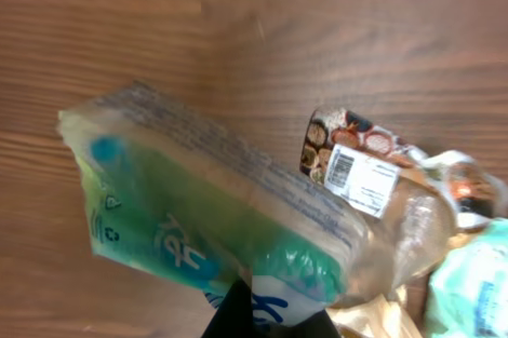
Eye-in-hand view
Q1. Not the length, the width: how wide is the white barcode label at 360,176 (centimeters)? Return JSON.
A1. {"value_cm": 4.8}

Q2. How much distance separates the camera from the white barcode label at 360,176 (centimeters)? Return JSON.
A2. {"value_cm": 25.3}

